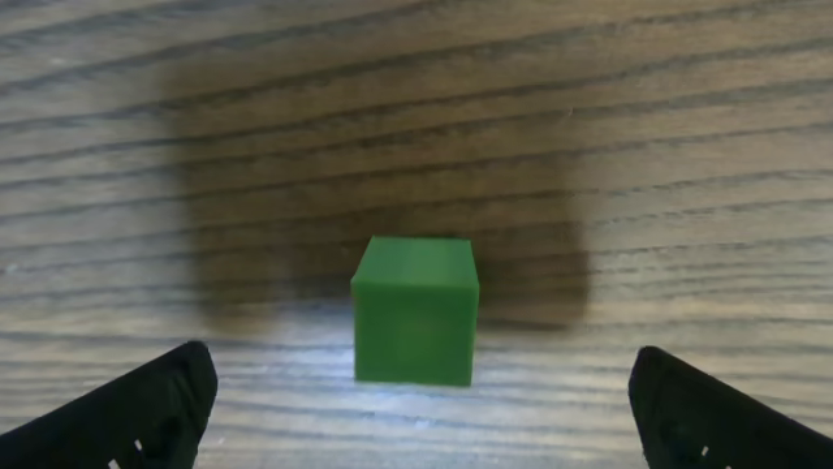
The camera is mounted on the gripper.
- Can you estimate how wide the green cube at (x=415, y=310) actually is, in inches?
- roughly 1.0 inches
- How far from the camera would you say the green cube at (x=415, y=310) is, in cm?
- roughly 8.9 centimetres
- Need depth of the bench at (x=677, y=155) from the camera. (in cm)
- roughly 10.4 centimetres
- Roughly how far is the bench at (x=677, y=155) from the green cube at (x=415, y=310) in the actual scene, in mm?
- roughly 75 millimetres
